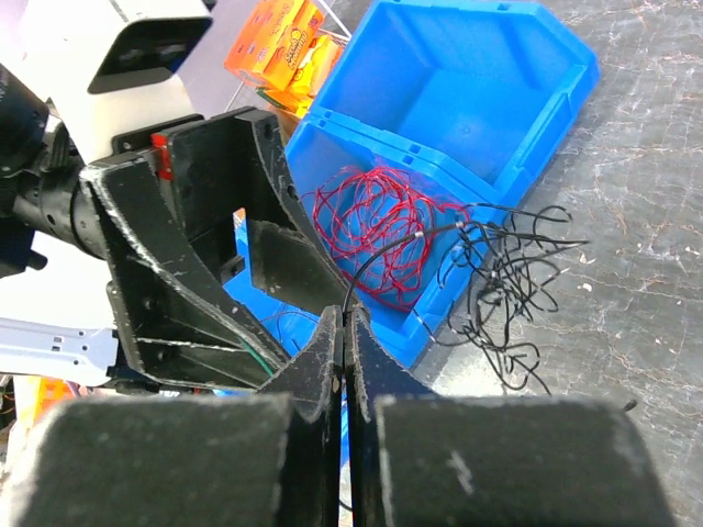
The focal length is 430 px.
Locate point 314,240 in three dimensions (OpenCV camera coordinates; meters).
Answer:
(-0.018, -0.012, 0.217)

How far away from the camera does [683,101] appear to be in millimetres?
357

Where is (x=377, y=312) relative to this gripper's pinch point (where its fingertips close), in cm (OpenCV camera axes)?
(3.2, 3.3, 30.6)

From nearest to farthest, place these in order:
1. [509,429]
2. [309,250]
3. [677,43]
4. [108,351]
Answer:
[509,429], [309,250], [677,43], [108,351]

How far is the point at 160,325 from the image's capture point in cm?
18.9

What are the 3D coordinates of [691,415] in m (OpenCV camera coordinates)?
(0.239, 0.106, 0.297)

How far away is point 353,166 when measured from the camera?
1.746ft

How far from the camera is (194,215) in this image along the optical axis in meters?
0.20

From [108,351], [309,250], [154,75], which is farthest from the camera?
[108,351]

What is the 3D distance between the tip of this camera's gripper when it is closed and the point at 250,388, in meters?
0.07

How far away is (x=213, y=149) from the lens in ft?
0.65

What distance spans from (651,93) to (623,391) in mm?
259

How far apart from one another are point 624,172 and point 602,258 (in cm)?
7.9

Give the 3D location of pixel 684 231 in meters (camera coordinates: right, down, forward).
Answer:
(0.261, -0.026, 0.330)

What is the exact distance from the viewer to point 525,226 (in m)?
0.41

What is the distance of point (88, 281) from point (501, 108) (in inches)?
30.09

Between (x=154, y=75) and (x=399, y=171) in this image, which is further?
(x=399, y=171)

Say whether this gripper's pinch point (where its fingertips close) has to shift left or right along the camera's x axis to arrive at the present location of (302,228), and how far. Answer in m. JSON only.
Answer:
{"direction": "left", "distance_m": 0.021}

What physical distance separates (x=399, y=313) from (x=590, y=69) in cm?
28.4

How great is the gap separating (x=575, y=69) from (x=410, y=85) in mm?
211

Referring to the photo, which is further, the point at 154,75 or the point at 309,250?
the point at 309,250

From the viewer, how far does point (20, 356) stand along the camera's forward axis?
1.476ft

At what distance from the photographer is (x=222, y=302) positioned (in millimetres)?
170

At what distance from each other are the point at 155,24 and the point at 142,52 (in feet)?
0.05

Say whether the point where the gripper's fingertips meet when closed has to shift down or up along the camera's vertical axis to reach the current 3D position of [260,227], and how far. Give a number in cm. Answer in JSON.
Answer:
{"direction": "up", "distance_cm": 3.7}

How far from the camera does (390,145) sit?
1.284 ft

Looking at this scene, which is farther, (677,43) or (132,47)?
(677,43)
